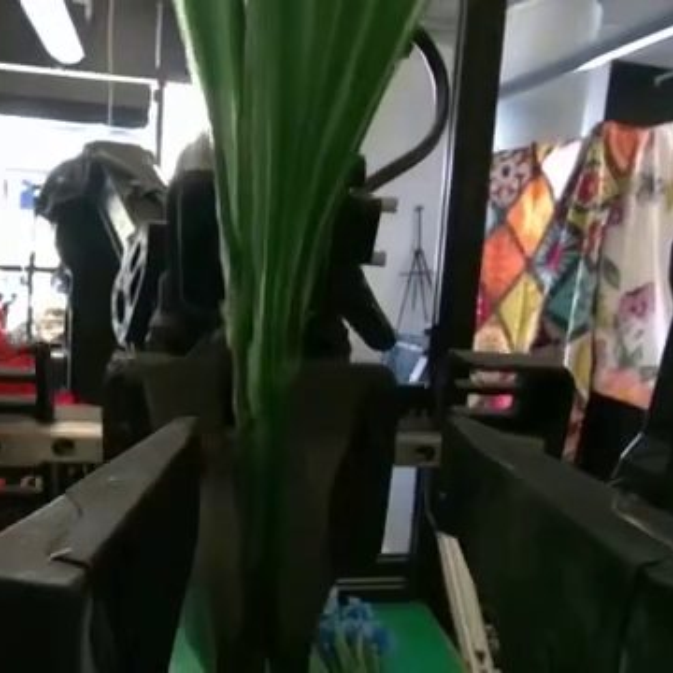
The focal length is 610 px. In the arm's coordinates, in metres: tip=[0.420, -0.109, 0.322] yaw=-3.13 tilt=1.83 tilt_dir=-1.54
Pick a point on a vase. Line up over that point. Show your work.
Vase: pixel (320, 477)
Spot straight below the gripper: (311, 575)
Gap right in the image ~ 0.002 m
Gap up in the image ~ 0.013 m
Image right, in the arm's axes = (cos(yaw), sin(yaw)) = (cos(-3.13), sin(-3.13)) = (-1.000, -0.012)
Image up, in the arm's axes = (-sin(yaw), cos(yaw)) = (0.012, -1.000)
Move = gap right * image right + gap up * image up = 0.002 * (-1.000, -0.012) + 0.013 * (0.012, -1.000) = (-0.002, -0.013) m
New position = tip + move = (0.420, -0.109) + (-0.002, -0.013) = (0.418, -0.122) m
Length of the move = sqrt((-0.002)**2 + (-0.013)**2) = 0.013 m
Lined up before moving (within 0.02 m)? 0.013 < 0.02, so yes
